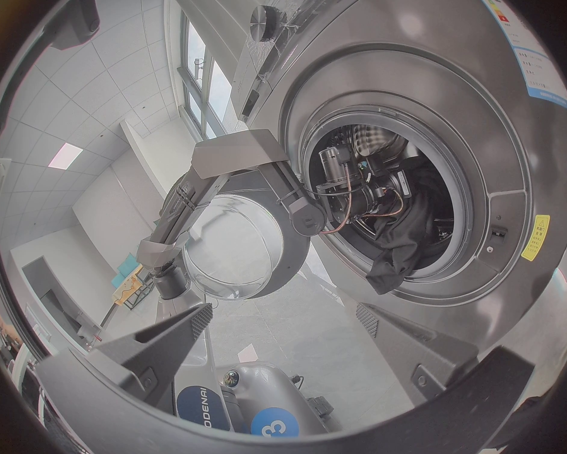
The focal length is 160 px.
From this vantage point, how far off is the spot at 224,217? 15.1 inches
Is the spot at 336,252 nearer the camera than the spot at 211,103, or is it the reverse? The spot at 336,252
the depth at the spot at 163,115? 93.8 inches
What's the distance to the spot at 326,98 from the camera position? 6.6 inches
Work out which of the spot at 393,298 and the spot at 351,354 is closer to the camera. The spot at 393,298
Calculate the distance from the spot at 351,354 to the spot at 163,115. 174.5 inches
